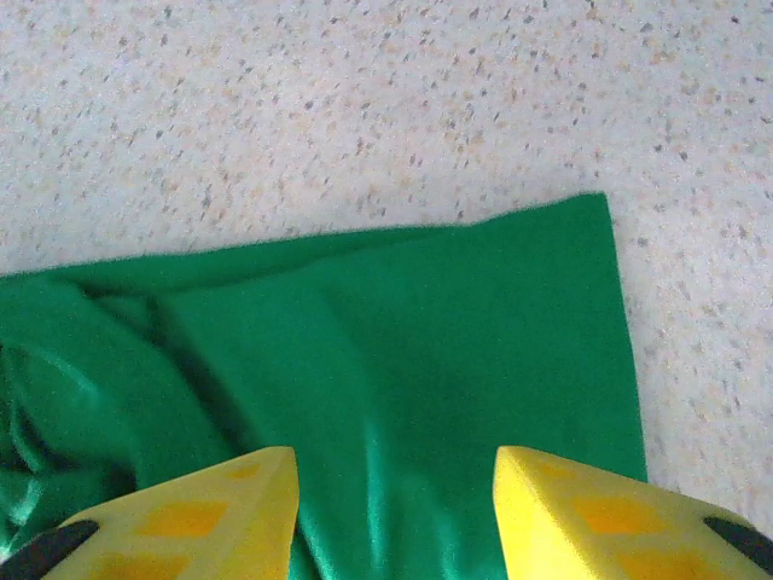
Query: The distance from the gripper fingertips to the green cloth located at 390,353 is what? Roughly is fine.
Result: From the end effector fingertips to the green cloth located at 390,353 it is 7 cm.
